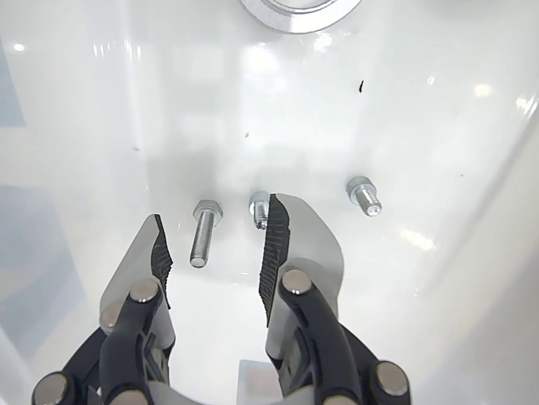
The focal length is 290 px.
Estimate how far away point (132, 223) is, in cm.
16.3
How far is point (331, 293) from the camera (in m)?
0.089
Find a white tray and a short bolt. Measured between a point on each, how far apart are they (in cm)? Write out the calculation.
White tray: pixel (70, 115), depth ≈ 12.8 cm
Short bolt: pixel (257, 209), depth ≈ 14.7 cm
Offset in the image plane ≈ 9.6 cm
Depth offset = 14.7 - 12.8 = 1.9 cm
Distance = sqrt(offset in the image plane^2 + depth offset^2) = sqrt(9.6^2 + 1.9^2) = 9.8 cm
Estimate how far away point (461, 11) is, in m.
0.096
